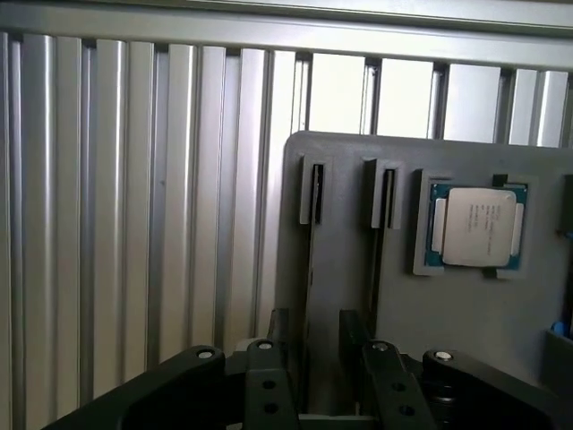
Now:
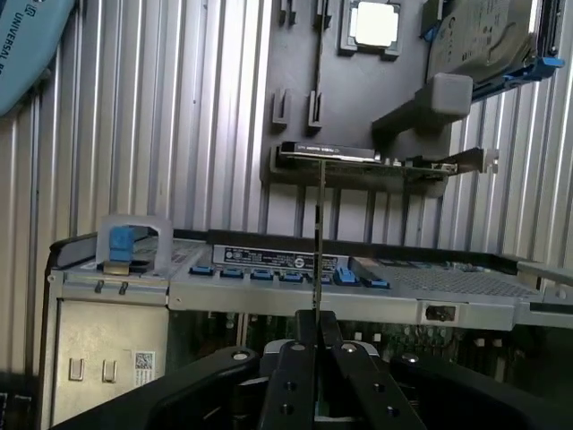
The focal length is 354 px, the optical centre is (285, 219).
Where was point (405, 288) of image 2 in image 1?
out of view
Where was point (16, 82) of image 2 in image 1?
out of view
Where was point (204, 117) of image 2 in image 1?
hidden
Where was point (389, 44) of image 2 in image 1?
[505, 263]
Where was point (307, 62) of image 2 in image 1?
[349, 289]
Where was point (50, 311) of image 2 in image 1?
out of view
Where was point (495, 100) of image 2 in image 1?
out of view
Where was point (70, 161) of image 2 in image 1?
out of view
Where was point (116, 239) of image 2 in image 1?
out of view
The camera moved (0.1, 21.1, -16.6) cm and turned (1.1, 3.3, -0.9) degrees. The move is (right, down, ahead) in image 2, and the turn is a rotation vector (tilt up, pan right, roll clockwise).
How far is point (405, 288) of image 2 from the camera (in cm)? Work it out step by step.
Match in image 1: out of view, so can't triangulate
Estimated depth ≈ 25.5 cm
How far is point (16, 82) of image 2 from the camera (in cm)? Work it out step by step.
Match in image 1: out of view, so can't triangulate
Estimated depth ≈ 32.3 cm
